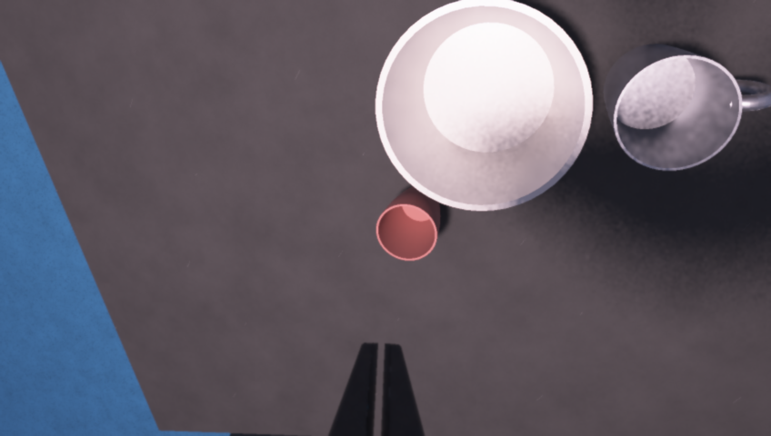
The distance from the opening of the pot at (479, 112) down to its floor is 8 centimetres.
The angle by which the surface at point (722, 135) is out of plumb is 1°.
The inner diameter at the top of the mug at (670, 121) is 7 centimetres.
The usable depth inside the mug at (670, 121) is 9 centimetres.
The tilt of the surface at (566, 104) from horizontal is 77°.
